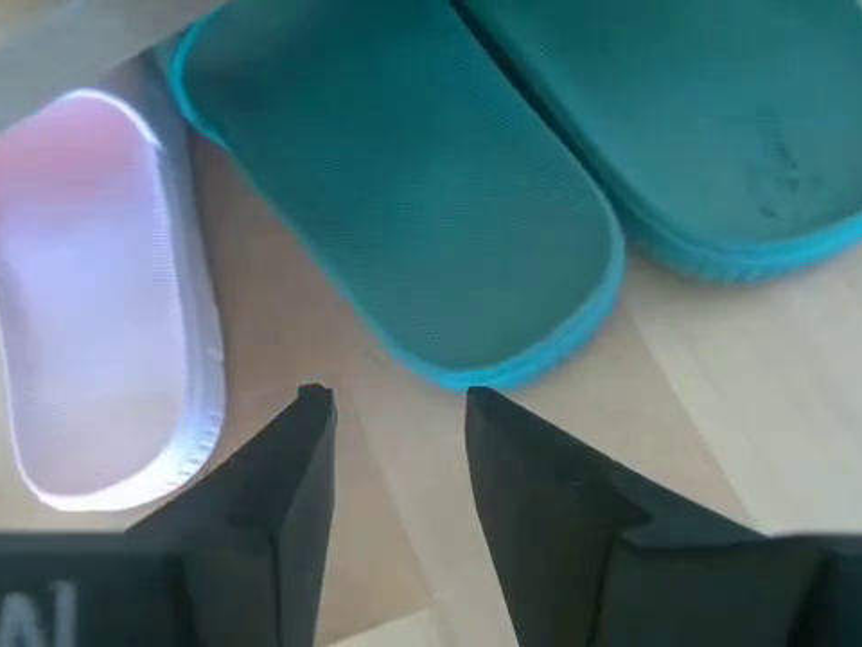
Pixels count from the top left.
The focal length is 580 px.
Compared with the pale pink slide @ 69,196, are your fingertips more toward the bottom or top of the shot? bottom
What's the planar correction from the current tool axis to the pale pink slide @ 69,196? left: 12.8 centimeters; up: 2.1 centimeters
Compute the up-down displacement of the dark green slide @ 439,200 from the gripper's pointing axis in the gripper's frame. up: 2.7 centimeters
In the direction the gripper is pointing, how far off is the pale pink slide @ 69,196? about 14.3 centimeters
